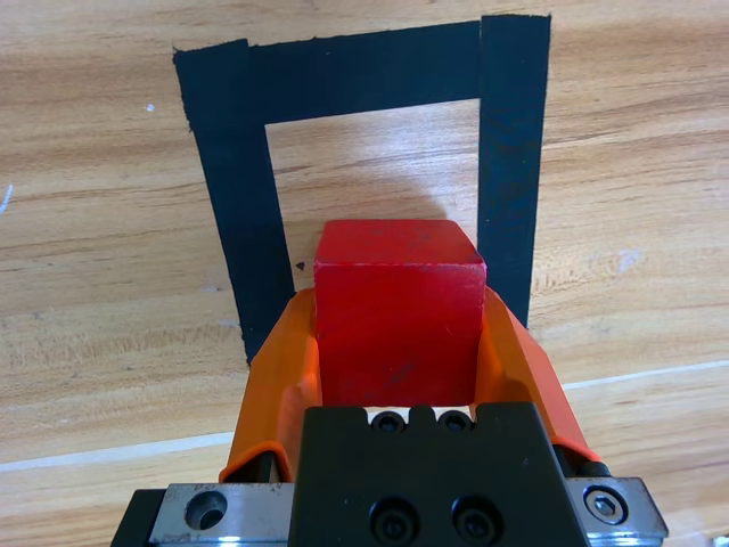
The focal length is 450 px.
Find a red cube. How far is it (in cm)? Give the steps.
Position in the image: (399, 284)
Endpoints: (317, 313), (482, 313)
Size in pixels = 482 - 317 = 165 px
True size ≈ 4.1 cm
Depth = focal length × true size / size in pixels = 450 × 4.1 / 165 = 11.2 cm
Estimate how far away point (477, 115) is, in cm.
13.1
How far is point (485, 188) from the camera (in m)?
0.141
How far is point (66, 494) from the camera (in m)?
0.176
